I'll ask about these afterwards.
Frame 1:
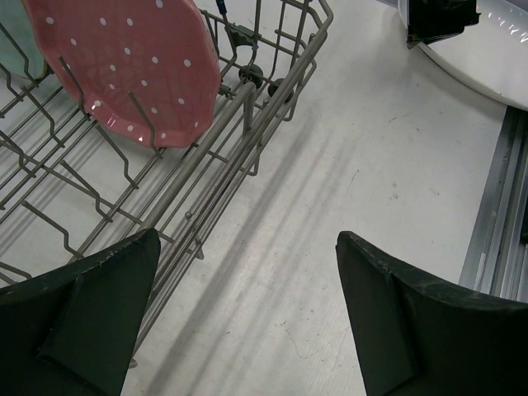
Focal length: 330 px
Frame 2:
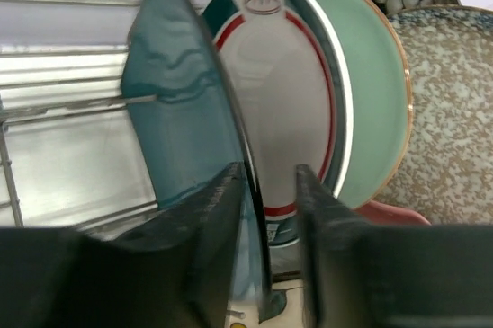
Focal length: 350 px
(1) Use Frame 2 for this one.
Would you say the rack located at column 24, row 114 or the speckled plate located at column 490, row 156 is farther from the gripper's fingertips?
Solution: The rack.
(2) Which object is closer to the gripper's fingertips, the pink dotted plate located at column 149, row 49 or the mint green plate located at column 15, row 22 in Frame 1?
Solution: The pink dotted plate.
